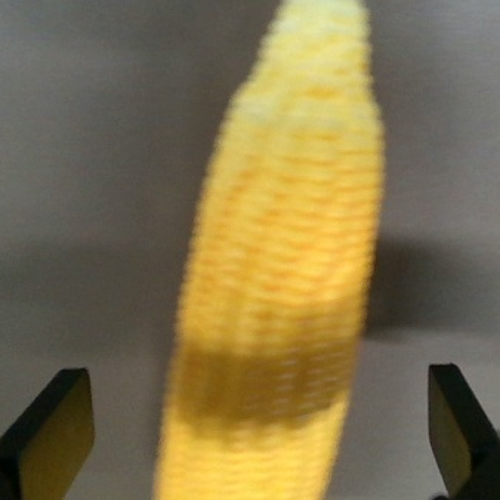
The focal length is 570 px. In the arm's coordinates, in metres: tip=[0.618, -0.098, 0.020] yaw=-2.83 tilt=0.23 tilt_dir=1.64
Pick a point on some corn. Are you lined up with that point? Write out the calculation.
Corn: pixel (271, 312)
Going straight down, the gripper lands at: (261, 374)
Offset right in the image ≈ 0.006 m
Offset up in the image ≈ 0.039 m
Image right, in the arm's axes = (cos(yaw), sin(yaw)) = (cos(-2.83), sin(-2.83)) = (-0.952, -0.307)
Image up, in the arm's axes = (-sin(yaw), cos(yaw)) = (0.307, -0.952)
Move = offset right × image right + offset up × image up = 0.006 × (-0.952, -0.307) + 0.039 × (0.307, -0.952) = (0.006, -0.039) m
Goal = tip + move = (0.618, -0.098) + (0.006, -0.039) = (0.624, -0.137) m
Distance to move = √(0.006² + (-0.039)²) = 0.039 m
Lined up (within 0.02 m)? 0.039 ≥ 0.02, so no
